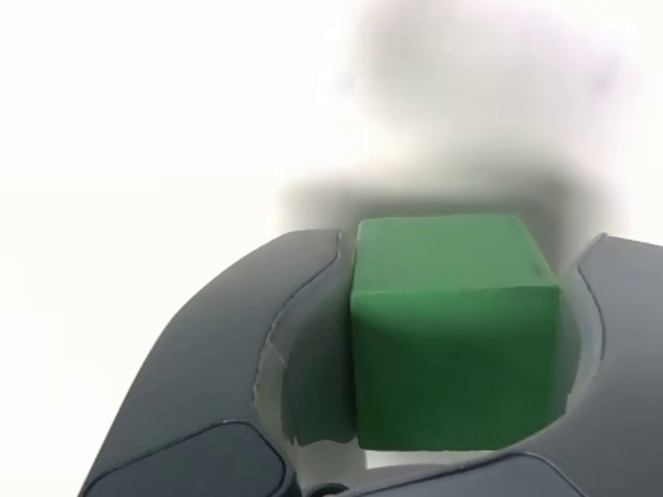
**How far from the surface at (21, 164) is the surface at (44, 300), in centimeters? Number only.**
4.8

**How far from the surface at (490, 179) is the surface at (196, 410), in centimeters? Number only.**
13.0

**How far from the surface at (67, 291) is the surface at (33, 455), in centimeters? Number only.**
8.0

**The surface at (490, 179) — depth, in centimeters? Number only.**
18.0

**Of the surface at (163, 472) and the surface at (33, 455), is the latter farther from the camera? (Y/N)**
Y

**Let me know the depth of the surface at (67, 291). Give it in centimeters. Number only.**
20.5

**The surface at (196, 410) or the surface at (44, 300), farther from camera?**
surface at (44, 300)

